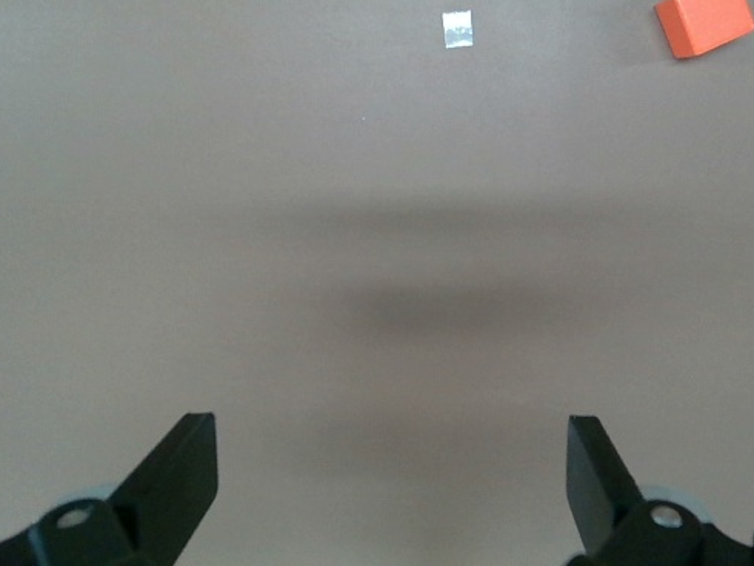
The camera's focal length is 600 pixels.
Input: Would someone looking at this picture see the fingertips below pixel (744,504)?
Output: No.
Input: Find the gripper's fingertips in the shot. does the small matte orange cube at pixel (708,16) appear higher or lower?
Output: Higher.
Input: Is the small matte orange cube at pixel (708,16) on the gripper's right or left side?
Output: Right.
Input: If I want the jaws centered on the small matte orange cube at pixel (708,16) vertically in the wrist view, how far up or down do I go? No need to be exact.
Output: 18 cm up.
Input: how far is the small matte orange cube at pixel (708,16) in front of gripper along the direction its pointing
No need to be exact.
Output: 31 cm forward.
